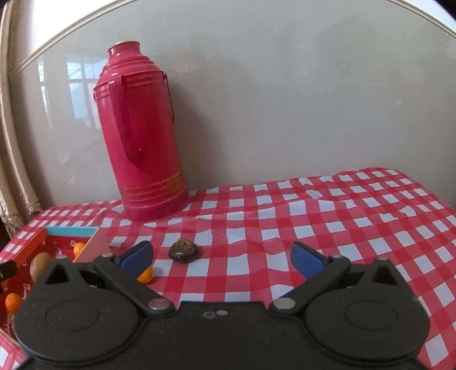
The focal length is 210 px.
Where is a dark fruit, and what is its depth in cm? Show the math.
Position in the image: (183, 250)
Edges: (170, 247), (198, 256)
Size in the image = √((198 - 170)² + (256 - 247)²) = 29 px
Physical size ≈ 4.2 cm
Distance = focal length · physical size / size in the image = 210 · 4.2 / 29 = 30.4 cm
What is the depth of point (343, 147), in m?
0.47
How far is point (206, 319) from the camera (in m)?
0.05
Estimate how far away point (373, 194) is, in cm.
37.2
